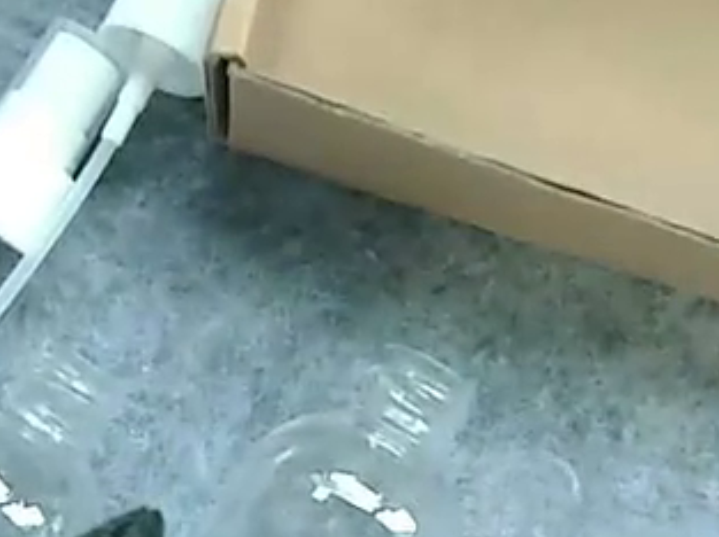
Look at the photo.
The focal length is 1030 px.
how far between point (536, 283) and point (3, 228)
[A] 377 millimeters [B] 102 millimeters [C] 158 millimeters [D] 244 millimeters
B
What's the distance to point (136, 239) from the camera position?
[A] 320 millimeters [B] 201 millimeters
B
Camera distance of point (3, 228)?
[A] 87 millimeters [B] 374 millimeters [C] 773 millimeters [D] 181 millimeters
D
Could you tell me how far apart point (667, 161) and point (646, 79) really are?
17 millimeters.
is point (536, 483) closer than 400 millimeters to the camera
[A] Yes [B] No
A
how far away is point (19, 377) from the camera in this shot
[A] 193 millimeters [B] 119 millimeters
A
